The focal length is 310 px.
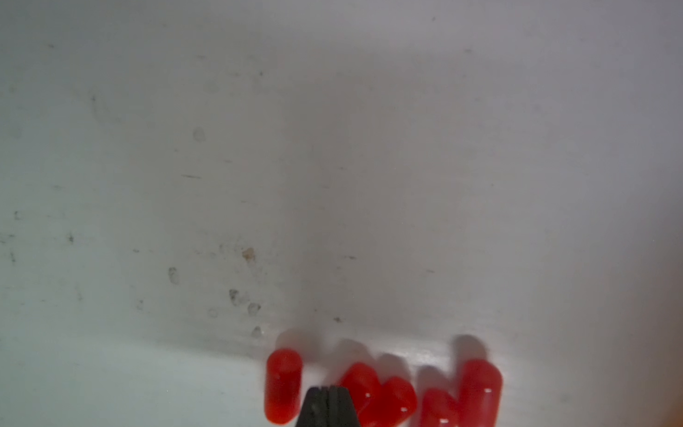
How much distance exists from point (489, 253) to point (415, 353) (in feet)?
0.127

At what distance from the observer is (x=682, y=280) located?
9.3 cm

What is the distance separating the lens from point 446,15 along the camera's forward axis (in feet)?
0.279

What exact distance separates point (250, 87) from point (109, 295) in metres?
0.082

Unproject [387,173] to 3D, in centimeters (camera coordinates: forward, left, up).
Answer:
(9.3, -1.3, 1.1)

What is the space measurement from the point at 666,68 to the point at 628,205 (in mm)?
34

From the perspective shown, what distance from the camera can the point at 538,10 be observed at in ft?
0.274

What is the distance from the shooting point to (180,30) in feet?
0.293

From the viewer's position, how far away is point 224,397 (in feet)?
0.361

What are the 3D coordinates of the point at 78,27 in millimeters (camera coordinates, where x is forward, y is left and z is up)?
(91, 77, 51)

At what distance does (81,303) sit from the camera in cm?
10.6

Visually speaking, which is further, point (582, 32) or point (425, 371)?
point (425, 371)

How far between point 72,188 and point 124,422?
0.084 metres

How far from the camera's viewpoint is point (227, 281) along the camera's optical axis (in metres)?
0.102

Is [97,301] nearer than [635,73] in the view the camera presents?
No

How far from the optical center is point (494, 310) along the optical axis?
98 millimetres

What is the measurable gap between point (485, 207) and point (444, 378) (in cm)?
5.5

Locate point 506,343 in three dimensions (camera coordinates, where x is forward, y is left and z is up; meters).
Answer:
(0.100, -0.053, -0.039)

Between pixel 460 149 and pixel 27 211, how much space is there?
0.140m

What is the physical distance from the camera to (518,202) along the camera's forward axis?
92 mm
